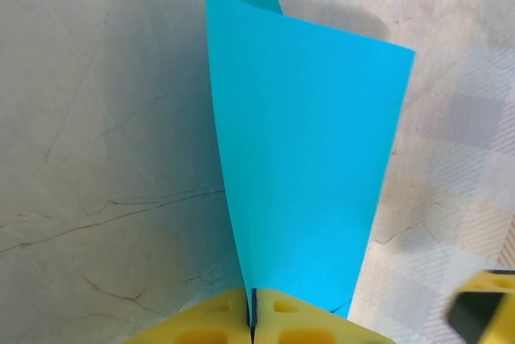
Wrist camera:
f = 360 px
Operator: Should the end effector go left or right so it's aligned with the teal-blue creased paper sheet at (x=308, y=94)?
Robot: right
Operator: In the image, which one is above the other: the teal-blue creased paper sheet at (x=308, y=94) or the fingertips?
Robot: the teal-blue creased paper sheet at (x=308, y=94)
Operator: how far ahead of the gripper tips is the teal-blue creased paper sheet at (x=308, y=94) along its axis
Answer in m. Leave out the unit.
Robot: 0.037
